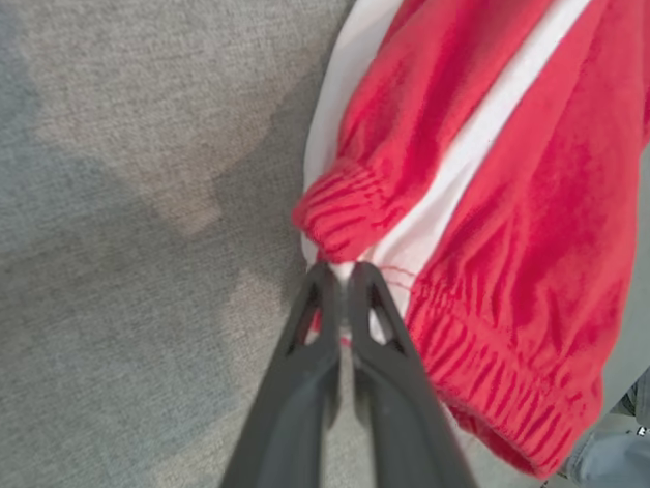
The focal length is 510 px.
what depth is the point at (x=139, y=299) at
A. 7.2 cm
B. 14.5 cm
B. 14.5 cm
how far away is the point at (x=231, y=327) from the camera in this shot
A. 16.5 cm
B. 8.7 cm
A. 16.5 cm
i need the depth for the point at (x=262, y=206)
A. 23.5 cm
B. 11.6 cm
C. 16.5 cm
C. 16.5 cm
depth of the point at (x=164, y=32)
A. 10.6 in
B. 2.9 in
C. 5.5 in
C. 5.5 in
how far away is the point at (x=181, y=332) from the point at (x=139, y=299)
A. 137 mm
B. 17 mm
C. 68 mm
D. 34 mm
B. 17 mm
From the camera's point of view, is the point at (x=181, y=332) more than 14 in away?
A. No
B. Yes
A. No
